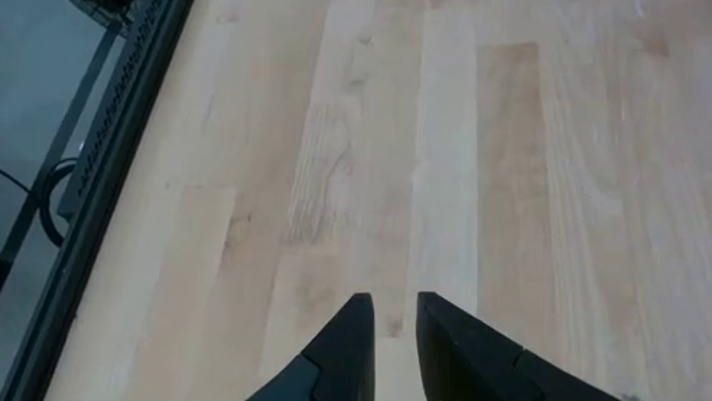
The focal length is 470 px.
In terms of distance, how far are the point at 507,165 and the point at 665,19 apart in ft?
0.603

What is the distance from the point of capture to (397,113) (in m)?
0.391

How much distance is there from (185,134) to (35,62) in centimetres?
224.2

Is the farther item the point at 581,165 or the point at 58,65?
the point at 58,65

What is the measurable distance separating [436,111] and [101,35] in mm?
2237

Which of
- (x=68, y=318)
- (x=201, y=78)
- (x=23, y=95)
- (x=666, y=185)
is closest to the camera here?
(x=666, y=185)

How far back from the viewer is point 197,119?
17.16 inches

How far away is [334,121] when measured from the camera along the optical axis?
401 mm

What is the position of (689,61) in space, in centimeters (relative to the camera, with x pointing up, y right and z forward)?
(10.4, 25.1, 35.9)

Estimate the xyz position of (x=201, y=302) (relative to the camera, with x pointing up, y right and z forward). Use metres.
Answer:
(-0.076, -0.115, 0.342)

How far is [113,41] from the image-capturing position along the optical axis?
2094 mm

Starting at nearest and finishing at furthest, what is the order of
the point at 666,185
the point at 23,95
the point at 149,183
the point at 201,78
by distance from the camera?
the point at 666,185
the point at 149,183
the point at 201,78
the point at 23,95

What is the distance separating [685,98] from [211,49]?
0.416 metres

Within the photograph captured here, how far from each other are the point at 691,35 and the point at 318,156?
30.5 cm

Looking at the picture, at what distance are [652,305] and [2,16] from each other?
121.30 inches

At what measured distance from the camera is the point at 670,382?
0.258 m

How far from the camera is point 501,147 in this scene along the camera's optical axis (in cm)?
35.4

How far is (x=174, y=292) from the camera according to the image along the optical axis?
1.150ft

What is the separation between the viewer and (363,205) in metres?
0.355

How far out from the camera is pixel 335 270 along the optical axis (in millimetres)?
333

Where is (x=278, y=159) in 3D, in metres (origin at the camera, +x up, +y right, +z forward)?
(0.034, -0.065, 0.393)

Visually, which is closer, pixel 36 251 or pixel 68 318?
pixel 68 318

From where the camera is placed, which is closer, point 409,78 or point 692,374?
point 692,374
